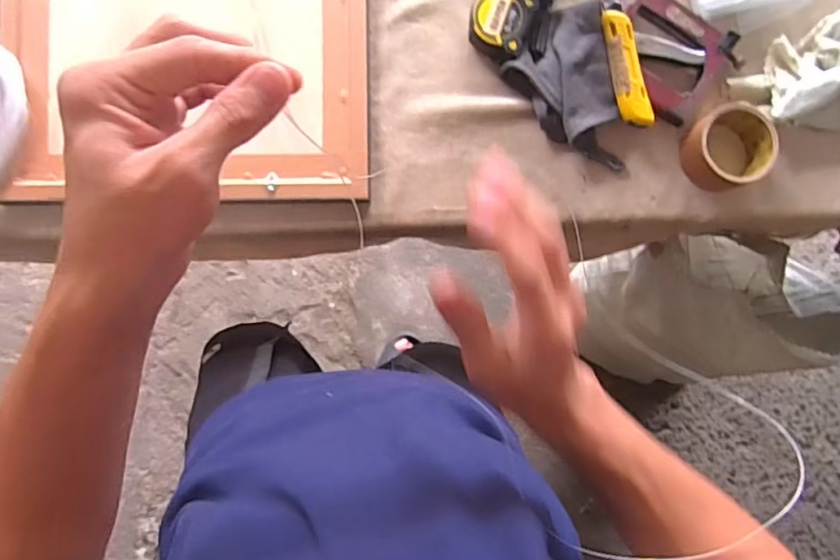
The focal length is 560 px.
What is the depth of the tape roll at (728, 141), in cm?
61.5
